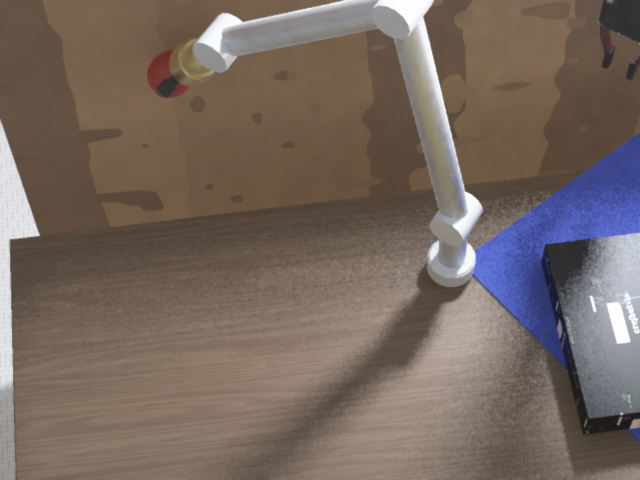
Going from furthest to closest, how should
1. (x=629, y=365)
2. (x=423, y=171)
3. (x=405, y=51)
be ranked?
(x=423, y=171)
(x=629, y=365)
(x=405, y=51)

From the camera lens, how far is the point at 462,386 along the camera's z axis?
219.1 centimetres

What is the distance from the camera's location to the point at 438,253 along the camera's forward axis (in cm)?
225.3

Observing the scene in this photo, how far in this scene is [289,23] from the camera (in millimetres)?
1943

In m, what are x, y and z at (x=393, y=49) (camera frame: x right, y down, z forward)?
(0.121, -0.313, 2.441)

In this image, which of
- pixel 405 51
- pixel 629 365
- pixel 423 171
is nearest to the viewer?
pixel 405 51

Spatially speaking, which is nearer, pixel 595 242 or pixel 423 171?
pixel 595 242

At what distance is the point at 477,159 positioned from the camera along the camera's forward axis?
9.027 feet

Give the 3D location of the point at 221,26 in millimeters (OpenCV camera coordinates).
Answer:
(-135, -292, 2030)

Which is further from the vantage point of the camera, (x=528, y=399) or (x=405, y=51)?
(x=528, y=399)

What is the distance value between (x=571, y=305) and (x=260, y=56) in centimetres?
65.0

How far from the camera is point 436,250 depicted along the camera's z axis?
226.9cm

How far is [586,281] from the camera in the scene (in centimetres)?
221.3

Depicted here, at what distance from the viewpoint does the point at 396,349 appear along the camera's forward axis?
2.225 meters

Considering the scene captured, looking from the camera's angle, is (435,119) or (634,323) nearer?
(435,119)

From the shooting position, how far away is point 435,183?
2.088 metres

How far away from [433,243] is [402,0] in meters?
0.587

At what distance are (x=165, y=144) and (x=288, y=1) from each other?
0.409 m

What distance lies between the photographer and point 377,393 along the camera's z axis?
2.187 m

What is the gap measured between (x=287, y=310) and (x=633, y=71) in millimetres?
627

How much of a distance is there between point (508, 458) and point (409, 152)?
0.750 metres

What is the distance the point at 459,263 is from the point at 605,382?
0.939 feet

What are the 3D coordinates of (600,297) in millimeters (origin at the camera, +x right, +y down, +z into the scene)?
(415, 85, 2198)
